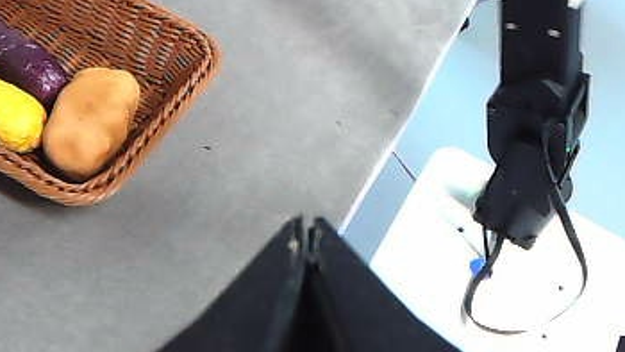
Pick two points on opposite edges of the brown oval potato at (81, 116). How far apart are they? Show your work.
Physical size ≈ 5.4 cm
Edge pixels: (56, 103), (123, 137)
Size in the image = √((123 - 56)² + (137 - 103)²) = 75 px
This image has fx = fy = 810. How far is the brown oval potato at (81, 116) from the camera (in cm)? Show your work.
Distance from the camera = focal length × physical size / size in the image = 810 × 5.4 / 75 = 58.3 cm
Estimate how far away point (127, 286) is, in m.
0.57
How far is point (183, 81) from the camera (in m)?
0.65
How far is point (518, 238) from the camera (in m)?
0.67
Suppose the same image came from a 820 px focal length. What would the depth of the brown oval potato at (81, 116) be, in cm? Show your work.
Distance from the camera = focal length × physical size / size in the image = 820 × 5.4 / 75 = 59.0 cm
